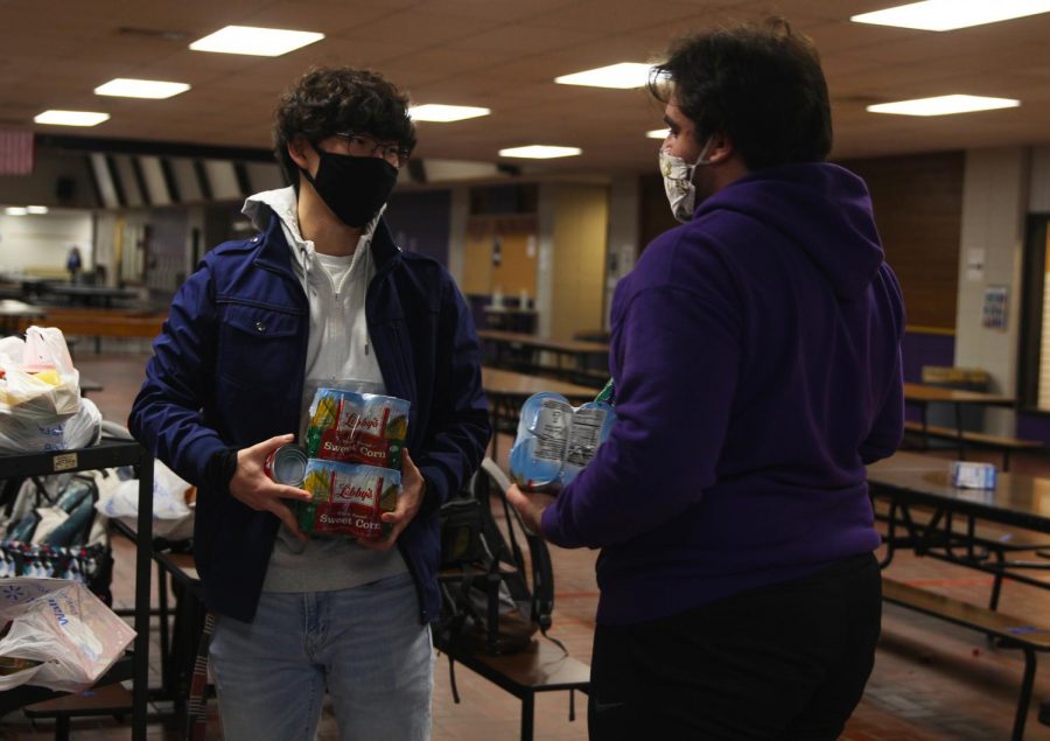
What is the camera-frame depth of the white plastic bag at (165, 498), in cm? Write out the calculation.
Edge pixels: (98, 502), (194, 502)
Actual size parallel to the image plane ~ 27.7 cm
Size in the image = 194 - 98 = 96 px
Focal length ~ 1310 px
Depth = focal length * actual size / size in the image = 1310 * 27.7 / 96 = 378.0 cm
